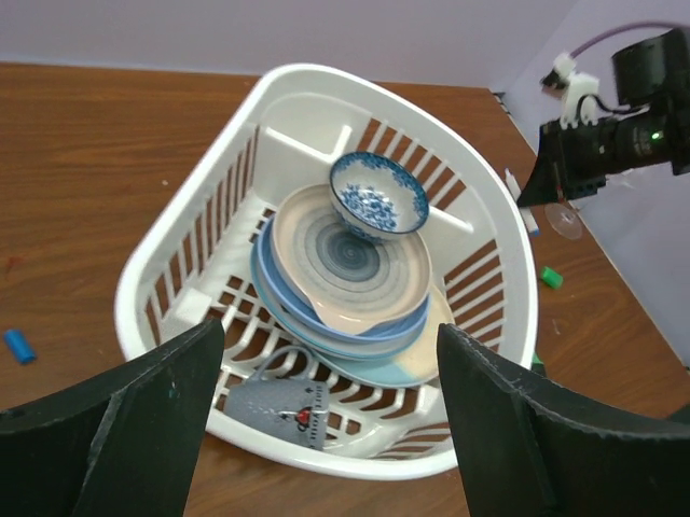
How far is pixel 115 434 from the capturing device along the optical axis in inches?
3.11

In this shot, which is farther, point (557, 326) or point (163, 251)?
point (557, 326)

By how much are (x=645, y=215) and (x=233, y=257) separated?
0.733 m

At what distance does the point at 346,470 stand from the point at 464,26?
77.6cm

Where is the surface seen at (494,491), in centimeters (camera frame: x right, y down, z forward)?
(3.1, 5.0, 9.0)

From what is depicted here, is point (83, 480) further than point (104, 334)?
No

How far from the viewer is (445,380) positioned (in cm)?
13.3

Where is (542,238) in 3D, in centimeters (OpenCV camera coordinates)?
(32.9, -4.0, 72.2)

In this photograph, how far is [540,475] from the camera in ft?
0.226

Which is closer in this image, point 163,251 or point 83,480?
point 83,480

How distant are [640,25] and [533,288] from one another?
2.065ft

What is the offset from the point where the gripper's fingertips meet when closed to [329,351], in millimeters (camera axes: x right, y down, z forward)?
(-12, 57, 234)

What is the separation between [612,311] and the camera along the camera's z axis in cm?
69.1

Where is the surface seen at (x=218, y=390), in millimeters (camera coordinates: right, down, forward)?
(-130, 125, 406)

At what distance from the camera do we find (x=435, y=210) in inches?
19.69

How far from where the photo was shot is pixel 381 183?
0.510 meters

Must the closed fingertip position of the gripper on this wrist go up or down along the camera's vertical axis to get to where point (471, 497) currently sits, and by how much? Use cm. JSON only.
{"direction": "down", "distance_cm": 3.5}

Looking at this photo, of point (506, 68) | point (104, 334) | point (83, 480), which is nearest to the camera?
point (83, 480)

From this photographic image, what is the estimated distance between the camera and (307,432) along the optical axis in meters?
0.352

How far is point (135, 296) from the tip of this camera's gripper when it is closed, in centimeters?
17.7

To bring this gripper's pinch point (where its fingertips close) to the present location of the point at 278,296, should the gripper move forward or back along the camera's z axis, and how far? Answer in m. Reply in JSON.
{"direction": "forward", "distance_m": 0.238}

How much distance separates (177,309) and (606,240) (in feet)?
2.637

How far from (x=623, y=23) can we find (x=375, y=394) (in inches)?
31.44

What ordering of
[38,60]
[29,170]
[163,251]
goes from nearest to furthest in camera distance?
[163,251], [29,170], [38,60]

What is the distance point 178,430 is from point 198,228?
347 millimetres

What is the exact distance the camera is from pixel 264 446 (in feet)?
0.822

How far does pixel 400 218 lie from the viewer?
1.638ft
